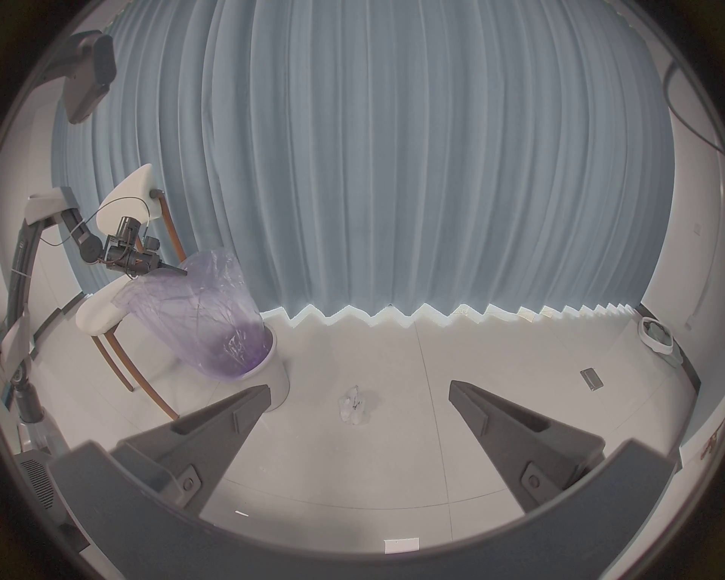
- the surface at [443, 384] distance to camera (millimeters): 607
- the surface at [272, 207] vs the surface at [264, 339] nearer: surface at [264, 339]
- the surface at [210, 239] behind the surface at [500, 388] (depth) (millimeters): 198
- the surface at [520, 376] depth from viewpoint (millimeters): 572
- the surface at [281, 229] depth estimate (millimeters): 730
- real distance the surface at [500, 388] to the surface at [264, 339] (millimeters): 792
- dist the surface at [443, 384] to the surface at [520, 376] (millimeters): 315
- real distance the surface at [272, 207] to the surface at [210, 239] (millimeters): 382
